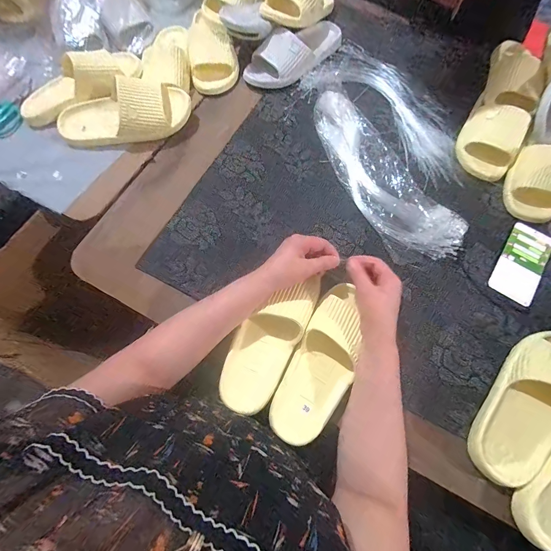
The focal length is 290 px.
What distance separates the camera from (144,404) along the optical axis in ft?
0.934

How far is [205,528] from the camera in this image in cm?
21.1

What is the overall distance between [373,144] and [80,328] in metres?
0.778

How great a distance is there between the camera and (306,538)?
0.222 metres

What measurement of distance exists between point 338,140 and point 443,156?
0.220m

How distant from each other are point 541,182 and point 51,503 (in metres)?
0.792

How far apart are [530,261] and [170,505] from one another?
25.06 inches

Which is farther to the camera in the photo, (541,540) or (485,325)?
(485,325)

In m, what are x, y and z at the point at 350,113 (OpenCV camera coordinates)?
(0.156, -0.336, 0.594)

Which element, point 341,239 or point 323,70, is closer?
point 341,239

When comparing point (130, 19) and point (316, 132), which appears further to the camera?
point (130, 19)

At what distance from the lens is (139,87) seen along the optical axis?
1.806 ft

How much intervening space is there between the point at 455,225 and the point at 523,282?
150 mm

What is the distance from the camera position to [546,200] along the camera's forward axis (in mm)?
534

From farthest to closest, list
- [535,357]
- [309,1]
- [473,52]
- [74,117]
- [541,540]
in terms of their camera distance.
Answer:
1. [473,52]
2. [309,1]
3. [74,117]
4. [535,357]
5. [541,540]

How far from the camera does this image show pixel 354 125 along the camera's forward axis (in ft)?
1.923

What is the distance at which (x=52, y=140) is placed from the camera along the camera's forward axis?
608 mm

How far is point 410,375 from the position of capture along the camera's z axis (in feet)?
1.486

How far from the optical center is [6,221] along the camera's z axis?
796 millimetres

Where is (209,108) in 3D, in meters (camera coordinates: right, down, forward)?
(-0.147, -0.374, 0.639)

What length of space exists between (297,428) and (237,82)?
0.720 meters

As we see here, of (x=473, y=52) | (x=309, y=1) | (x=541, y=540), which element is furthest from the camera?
(x=473, y=52)

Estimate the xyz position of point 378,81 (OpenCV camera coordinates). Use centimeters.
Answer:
(23.6, -44.5, 65.5)
